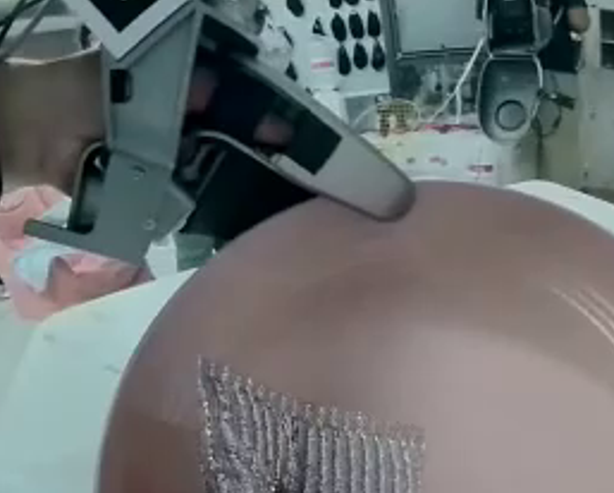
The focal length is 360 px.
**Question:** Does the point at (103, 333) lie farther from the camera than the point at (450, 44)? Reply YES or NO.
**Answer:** NO

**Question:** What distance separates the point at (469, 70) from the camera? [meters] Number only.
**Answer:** 3.10

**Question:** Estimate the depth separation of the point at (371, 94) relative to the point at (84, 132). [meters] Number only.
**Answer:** 3.40

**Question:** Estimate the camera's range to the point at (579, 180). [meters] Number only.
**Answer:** 2.40

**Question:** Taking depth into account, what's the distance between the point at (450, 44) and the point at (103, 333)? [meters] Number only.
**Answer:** 3.71

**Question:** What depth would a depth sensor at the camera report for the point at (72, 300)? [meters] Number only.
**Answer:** 1.30

